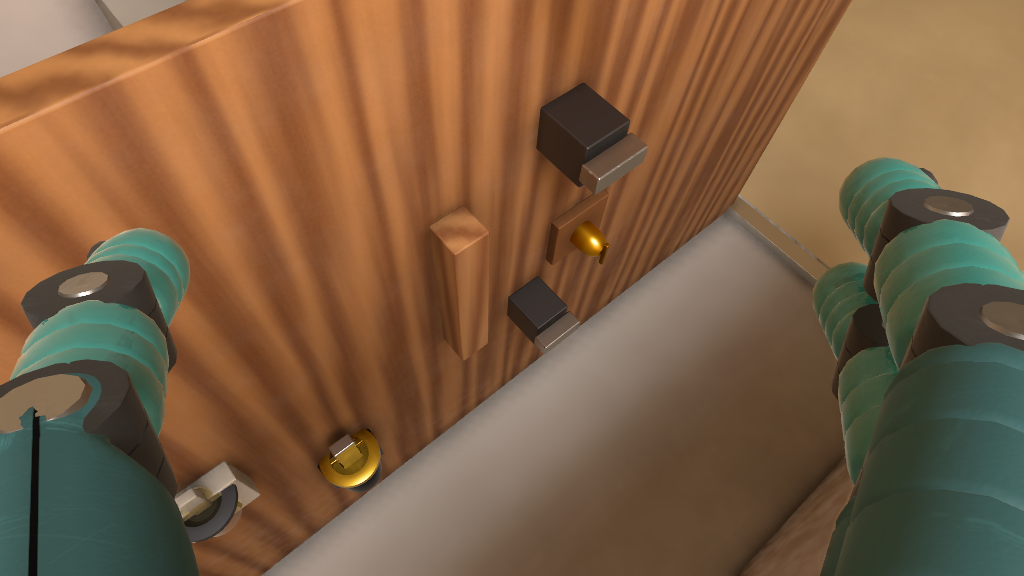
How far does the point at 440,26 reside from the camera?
353 millimetres

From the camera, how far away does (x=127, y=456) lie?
0.239 ft

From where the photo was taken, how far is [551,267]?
0.76m

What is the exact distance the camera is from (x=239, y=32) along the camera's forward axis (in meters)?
0.28

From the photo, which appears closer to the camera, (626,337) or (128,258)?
(128,258)

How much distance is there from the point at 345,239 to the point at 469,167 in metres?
0.11

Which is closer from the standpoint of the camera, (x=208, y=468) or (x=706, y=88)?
(x=208, y=468)

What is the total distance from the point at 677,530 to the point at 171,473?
3.050 ft

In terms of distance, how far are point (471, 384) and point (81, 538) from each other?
828mm

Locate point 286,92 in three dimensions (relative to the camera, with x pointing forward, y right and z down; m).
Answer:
(0.314, -0.115, -0.100)

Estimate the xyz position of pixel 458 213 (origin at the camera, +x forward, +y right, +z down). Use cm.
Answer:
(50.4, -4.4, -6.1)

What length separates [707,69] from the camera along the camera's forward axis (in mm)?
650

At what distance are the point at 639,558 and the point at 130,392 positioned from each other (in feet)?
3.02

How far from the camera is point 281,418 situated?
0.56 metres

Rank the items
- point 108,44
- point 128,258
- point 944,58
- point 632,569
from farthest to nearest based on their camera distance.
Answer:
point 944,58
point 632,569
point 108,44
point 128,258

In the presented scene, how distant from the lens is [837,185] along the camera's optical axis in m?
1.41

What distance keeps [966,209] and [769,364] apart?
40.43 inches

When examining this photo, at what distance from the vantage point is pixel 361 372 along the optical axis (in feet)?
1.99

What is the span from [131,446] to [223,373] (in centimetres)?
40.9

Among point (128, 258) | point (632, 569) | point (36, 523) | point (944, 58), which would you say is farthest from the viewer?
point (944, 58)

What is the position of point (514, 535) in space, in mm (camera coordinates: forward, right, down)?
(895, 4, 360)

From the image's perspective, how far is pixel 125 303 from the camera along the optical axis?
102mm
